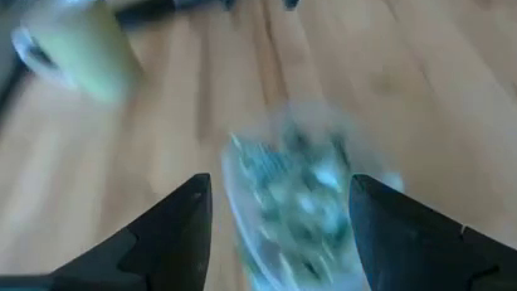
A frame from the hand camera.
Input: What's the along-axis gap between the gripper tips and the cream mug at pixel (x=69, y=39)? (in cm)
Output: 34.9
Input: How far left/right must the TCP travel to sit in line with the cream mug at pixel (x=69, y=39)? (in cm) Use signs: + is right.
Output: -20.2
